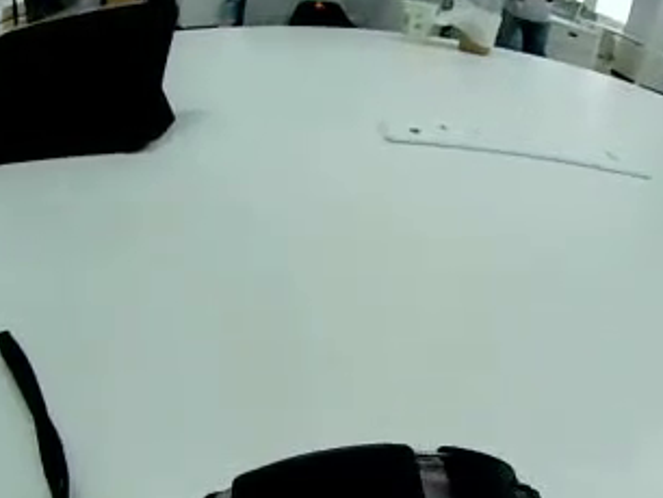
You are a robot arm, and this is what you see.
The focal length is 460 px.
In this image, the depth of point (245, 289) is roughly 0.250 m.
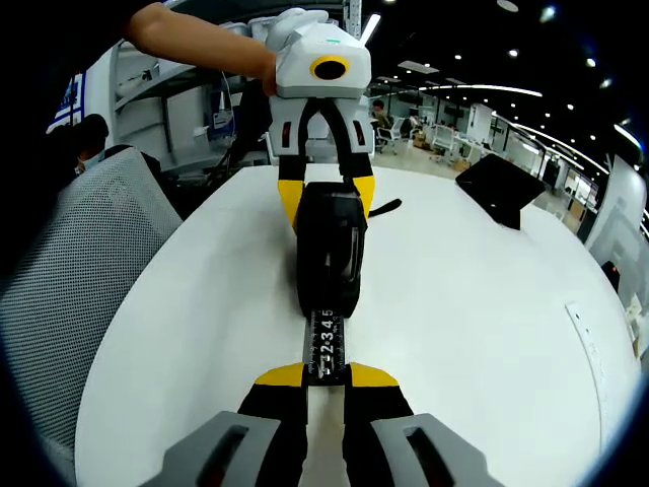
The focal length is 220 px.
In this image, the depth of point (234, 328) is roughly 0.155 m.
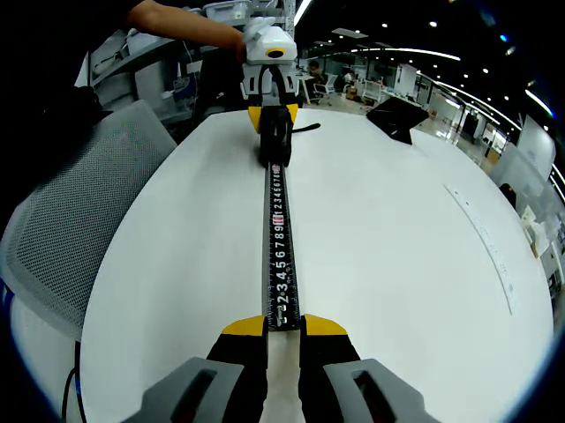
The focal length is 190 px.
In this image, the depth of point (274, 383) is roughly 0.096 m.
